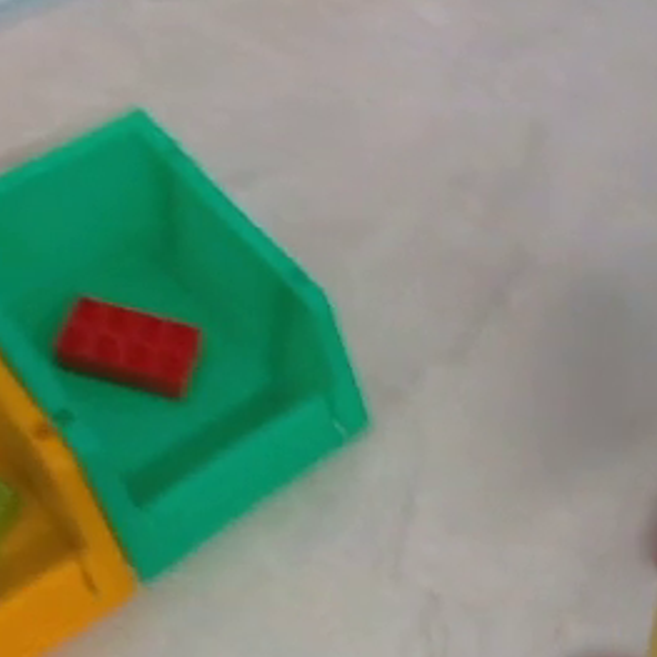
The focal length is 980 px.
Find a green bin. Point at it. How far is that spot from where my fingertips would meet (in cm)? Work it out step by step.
Where the fingertips would meet: at (296, 641), depth ≈ 9.3 cm
Green bin: at (273, 338), depth ≈ 45.2 cm
Ahead = object depth - fingertip depth = 45.2 - 9.3 = 35.9 cm
Right of the fingertips ≈ -0.7 cm
Down from the fingertips ≈ -0.4 cm
Straight-line distance = sqrt(ahead^2 + right^2 + down^2) = sqrt(35.9^2 + (-0.7)^2 + (-0.4)^2) = 35.9 cm
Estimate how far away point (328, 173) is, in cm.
55.7
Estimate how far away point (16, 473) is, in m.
0.435
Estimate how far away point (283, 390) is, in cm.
46.7
